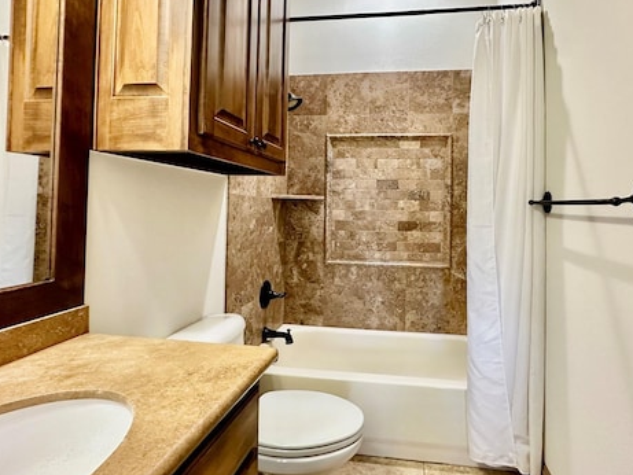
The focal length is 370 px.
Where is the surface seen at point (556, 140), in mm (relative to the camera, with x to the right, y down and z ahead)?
(994, -399, 1387)

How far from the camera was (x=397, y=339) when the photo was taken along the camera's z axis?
252cm

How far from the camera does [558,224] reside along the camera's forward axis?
139cm

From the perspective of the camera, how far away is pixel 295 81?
8.73 feet

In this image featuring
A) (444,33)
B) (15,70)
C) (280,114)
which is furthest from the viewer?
(444,33)

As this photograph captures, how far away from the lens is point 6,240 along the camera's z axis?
0.96m

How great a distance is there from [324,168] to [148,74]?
1720 millimetres

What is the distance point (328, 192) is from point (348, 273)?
0.60 metres

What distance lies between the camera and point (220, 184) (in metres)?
1.83

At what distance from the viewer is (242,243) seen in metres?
2.10

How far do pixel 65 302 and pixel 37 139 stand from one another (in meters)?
0.42

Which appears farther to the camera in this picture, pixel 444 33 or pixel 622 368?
pixel 444 33

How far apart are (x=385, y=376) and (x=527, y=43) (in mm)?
1755

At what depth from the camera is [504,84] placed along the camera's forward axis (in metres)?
1.54

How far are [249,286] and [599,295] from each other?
1684mm

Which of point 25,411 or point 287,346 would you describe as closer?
point 25,411

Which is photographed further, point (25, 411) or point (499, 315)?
point (499, 315)

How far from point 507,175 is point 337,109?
1.39 meters

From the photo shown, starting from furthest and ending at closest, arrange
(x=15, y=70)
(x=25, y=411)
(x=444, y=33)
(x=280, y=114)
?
1. (x=444, y=33)
2. (x=280, y=114)
3. (x=15, y=70)
4. (x=25, y=411)

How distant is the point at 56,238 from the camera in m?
1.05

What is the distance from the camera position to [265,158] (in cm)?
151

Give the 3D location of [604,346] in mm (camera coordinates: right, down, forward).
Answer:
(860, 324, 1038)

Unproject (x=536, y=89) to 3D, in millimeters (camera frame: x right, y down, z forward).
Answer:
(982, -659, 1490)
